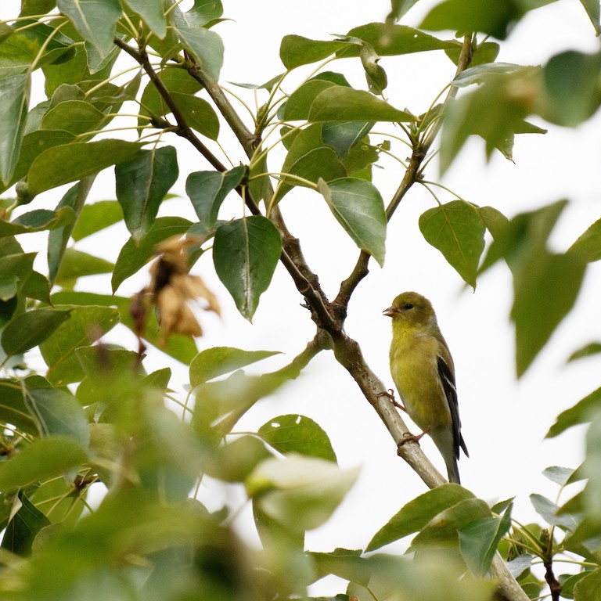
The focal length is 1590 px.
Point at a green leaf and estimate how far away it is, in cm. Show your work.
Pixel: (368, 35)
Endpoints: (278, 50), (459, 42)
Apparent size = √((459 − 278)² + (50 − 42)²) = 181 px
Real size ≈ 10.9 cm
Depth = focal length × real size / apparent size = 1590 × 10.9 / 181 = 95.8 cm
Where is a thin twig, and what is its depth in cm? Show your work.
Pixel: (404, 185)
Endpoints: (339, 314), (471, 38)
Apparent size = √((471 − 339)² + (314 − 38)²) = 306 px
Real size ≈ 19.2 cm
Depth = focal length × real size / apparent size = 1590 × 19.2 / 306 = 99.8 cm
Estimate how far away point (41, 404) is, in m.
0.839
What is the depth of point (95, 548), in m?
0.548
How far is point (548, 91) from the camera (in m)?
0.589
